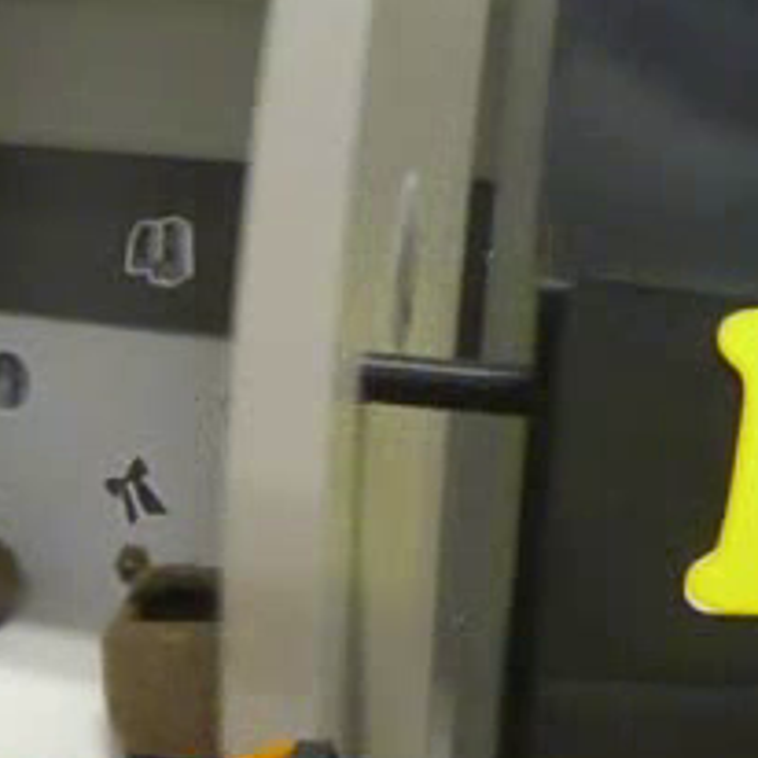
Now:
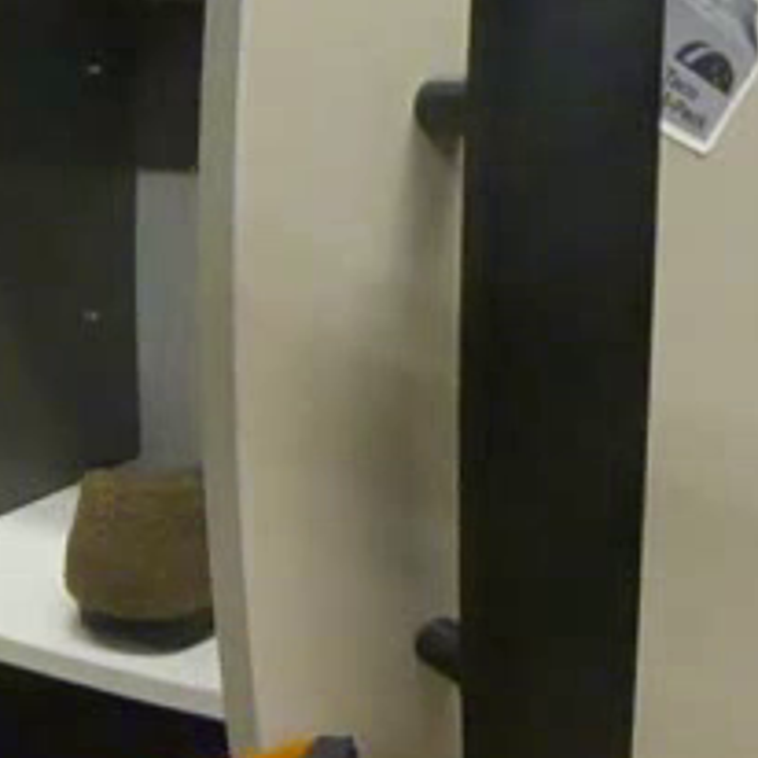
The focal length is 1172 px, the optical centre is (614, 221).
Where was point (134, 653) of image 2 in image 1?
out of view
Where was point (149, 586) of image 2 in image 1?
out of view
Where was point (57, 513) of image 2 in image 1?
out of view
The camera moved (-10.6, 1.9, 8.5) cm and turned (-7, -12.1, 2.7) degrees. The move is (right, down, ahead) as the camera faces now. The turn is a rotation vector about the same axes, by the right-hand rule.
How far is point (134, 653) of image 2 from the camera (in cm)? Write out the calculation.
Same point in image 1: out of view, so can't triangulate
Depth: about 42.9 cm
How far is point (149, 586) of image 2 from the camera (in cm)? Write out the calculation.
Same point in image 1: out of view, so can't triangulate
Depth: about 44.4 cm
